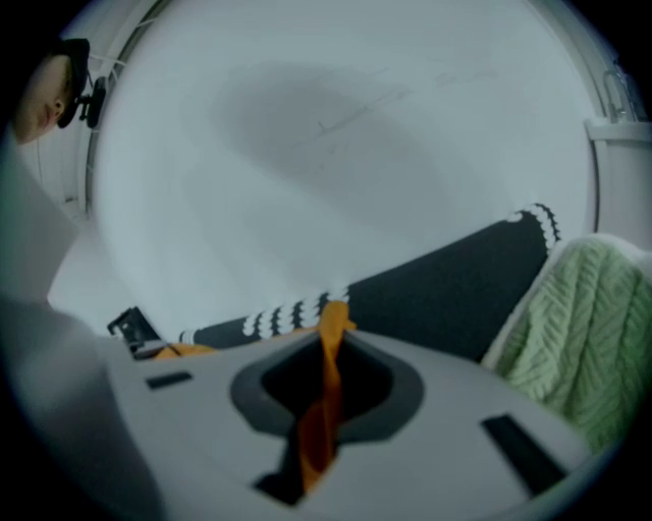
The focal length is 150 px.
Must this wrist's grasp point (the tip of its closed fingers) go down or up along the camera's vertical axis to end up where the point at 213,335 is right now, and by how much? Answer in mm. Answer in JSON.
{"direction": "down", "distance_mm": 227}

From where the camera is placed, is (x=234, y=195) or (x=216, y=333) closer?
(x=234, y=195)

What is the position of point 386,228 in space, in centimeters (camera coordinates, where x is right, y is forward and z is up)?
(9.9, 27.0, 4.8)

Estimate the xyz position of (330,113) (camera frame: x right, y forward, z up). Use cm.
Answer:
(-0.4, 21.4, 24.9)

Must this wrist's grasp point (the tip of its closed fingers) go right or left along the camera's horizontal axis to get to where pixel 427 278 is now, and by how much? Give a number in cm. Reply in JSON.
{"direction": "right", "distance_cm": 17.2}

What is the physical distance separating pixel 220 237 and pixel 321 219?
27.3cm

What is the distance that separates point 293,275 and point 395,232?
23.2cm

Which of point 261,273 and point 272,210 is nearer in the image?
point 272,210

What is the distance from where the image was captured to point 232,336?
373mm

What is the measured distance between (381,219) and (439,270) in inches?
5.44

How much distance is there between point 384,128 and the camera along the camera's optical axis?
21.1cm

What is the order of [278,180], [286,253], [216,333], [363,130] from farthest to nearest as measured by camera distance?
1. [216,333]
2. [286,253]
3. [278,180]
4. [363,130]

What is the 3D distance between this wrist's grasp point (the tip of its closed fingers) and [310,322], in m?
0.207

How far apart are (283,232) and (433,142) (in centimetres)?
33.1

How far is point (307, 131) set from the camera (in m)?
0.231

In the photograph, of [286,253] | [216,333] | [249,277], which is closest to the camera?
[286,253]

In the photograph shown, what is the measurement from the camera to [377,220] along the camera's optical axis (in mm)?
268

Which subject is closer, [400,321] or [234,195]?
[400,321]

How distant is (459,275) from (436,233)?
87mm

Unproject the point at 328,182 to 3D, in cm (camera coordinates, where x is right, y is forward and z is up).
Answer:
(-0.7, 25.9, 12.9)

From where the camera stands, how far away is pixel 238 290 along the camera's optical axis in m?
0.391

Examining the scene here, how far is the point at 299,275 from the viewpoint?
33.6 centimetres

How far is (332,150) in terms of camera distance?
0.780 ft

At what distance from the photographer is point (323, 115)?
21.7cm

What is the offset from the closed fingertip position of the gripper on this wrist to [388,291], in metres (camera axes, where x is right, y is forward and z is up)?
(0.106, 0.153, -0.012)

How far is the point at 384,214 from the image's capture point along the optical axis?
262mm

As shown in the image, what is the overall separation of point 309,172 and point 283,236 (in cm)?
13.7
